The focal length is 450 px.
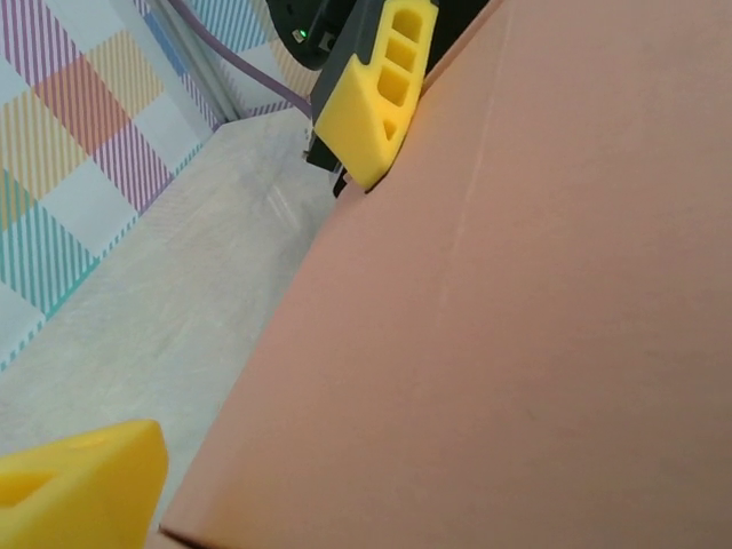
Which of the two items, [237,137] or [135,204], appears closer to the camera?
[135,204]

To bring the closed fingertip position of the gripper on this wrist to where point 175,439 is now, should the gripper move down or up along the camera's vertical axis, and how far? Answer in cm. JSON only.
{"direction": "down", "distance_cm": 7.0}

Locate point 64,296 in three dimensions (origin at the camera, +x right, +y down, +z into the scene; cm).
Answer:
(-33.1, 2.3, 49.9)

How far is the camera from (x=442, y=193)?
3.73 inches

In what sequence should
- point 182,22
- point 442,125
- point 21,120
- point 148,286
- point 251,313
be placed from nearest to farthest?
point 442,125 → point 251,313 → point 148,286 → point 21,120 → point 182,22

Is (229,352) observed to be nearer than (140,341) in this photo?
Yes

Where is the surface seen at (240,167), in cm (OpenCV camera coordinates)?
(-14.7, -13.4, 55.6)

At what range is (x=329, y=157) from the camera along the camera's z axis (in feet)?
0.791

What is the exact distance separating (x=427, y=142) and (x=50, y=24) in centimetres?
59.4

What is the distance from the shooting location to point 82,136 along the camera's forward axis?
0.533 metres

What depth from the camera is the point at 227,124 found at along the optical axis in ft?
2.260

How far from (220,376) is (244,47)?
55.9 cm

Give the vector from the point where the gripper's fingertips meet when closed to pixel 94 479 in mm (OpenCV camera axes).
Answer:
(-43, -3, -22)

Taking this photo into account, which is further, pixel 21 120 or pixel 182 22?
pixel 182 22

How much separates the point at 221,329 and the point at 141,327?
0.092 m

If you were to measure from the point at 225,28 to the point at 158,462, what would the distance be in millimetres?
717

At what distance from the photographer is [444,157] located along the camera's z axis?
0.105m

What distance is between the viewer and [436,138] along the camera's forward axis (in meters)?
0.117

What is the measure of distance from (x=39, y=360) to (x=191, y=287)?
15.6 cm

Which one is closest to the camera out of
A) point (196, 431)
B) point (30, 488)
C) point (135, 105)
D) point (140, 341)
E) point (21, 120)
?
point (30, 488)

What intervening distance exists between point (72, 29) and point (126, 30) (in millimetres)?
80

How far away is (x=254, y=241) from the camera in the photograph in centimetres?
42.4

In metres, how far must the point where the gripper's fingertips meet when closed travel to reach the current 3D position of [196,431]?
0.230

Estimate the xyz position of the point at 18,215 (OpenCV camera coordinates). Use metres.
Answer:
(-0.356, -0.063, 0.464)

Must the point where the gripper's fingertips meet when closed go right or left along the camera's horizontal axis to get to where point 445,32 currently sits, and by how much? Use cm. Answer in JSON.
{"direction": "right", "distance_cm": 3.4}

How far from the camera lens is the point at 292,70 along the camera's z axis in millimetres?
686

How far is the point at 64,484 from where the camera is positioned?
2.55 inches
